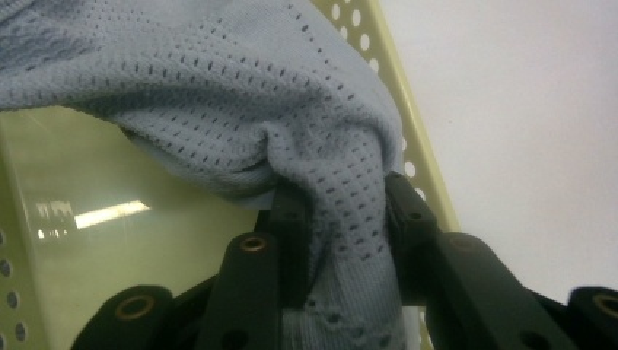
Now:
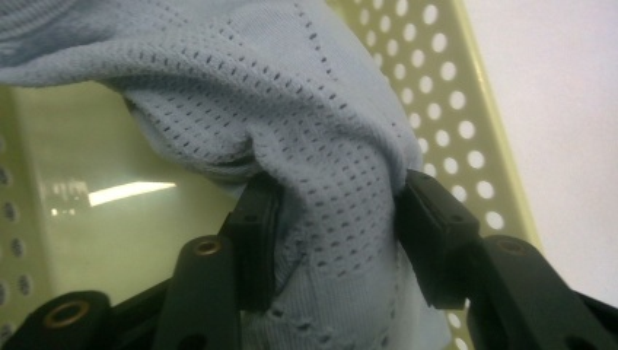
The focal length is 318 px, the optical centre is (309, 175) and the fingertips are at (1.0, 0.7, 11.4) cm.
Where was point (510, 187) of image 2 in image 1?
[438, 192]
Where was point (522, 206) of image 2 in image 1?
[448, 210]
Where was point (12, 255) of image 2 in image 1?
[8, 306]
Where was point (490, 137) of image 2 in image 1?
[418, 150]
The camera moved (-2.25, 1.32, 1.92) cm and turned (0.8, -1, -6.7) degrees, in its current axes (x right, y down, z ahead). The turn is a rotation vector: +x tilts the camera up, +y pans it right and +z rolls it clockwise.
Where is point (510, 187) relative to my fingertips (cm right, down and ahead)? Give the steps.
In image 1: (438, 192)
Lens distortion: small
Corrected for the turn = (438, 192) rotated by (-0.8, 1, 6.7) degrees = (441, 212)
Shift in x = 441 - 510 = -69 px
Pixels from centre = 441 - 309 = 132 px
Depth = (focal length * move right - pixels from centre * move ahead) / shift = (318 * (-2.25) - 132 * 1.92) / (-69) = (-715.5 - 253.44) / (-69) = -968.94 / (-69) = 14.0 cm
Right of the camera ≈ 9.0 cm
Down from the camera ≈ 0.5 cm
Offset = (right, down, depth) - fingertips = (9.0, 0.5, 14.0) - (1.0, 0.7, 11.4) = (8.0, -0.2, 2.6) cm
Between the fingers? no
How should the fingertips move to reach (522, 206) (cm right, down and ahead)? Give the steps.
In image 1: (448, 210)
Lens distortion: small
Corrected for the turn = (448, 210) rotated by (-0.8, 1, 6.7) degrees = (450, 231)
Shift in x = 450 - 522 = -72 px
Pixels from centre = 450 - 309 = 141 px
Depth = (focal length * move right - pixels from centre * move ahead) / shift = (318 * (-2.25) - 141 * 1.92) / (-72) = (-715.5 - 270.72) / (-72) = -986.22 / (-72) = 13.7 cm
Right of the camera = (x - centre x) * depth / focal length = (522 - 309) * 13.7 / 318 = 9.2 cm
Down from the camera = (y - centre y) * depth / focal length = (206 - 175) * 13.7 / 318 = 1.3 cm
Offset = (right, down, depth) - fingertips = (9.2, 1.3, 13.7) - (1.0, 0.7, 11.4) = (8.2, 0.6, 2.3) cm
Between the fingers? no
